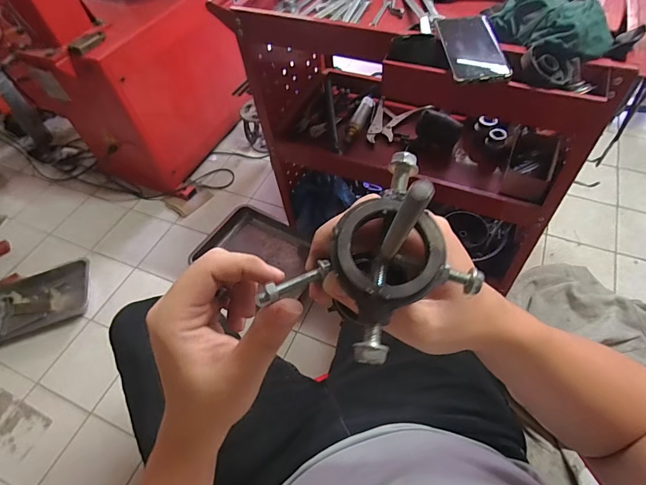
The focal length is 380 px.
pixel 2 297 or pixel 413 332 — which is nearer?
pixel 413 332

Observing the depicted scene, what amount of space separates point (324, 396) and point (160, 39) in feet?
4.487

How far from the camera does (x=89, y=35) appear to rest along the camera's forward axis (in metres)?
1.002

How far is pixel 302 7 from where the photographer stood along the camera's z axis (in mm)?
758

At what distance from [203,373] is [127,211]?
1.325m

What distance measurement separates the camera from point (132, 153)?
1.300 metres

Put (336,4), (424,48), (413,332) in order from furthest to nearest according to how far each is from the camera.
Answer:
(336,4) > (424,48) > (413,332)

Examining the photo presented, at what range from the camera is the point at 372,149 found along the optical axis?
3.087ft

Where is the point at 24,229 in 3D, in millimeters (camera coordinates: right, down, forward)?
(-1014, -43, 1329)

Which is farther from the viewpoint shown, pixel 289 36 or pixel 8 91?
pixel 8 91

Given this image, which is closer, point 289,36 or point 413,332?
point 413,332

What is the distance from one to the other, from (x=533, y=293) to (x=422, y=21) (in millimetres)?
731

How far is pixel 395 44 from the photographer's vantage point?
0.559 m

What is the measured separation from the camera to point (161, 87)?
143.4cm

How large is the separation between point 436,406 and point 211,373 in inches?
12.13

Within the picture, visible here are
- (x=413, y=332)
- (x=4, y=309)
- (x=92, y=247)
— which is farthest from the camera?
(x=92, y=247)

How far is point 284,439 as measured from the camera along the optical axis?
413mm

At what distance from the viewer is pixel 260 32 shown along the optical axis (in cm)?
75.6

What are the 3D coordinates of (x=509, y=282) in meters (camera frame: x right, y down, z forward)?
(0.455, 0.098, 0.893)

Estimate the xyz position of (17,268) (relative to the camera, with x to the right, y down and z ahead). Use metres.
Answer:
(-0.980, 0.087, 1.251)

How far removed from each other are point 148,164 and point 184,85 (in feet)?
1.200

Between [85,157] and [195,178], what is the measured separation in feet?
1.585

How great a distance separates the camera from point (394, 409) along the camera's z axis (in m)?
0.427
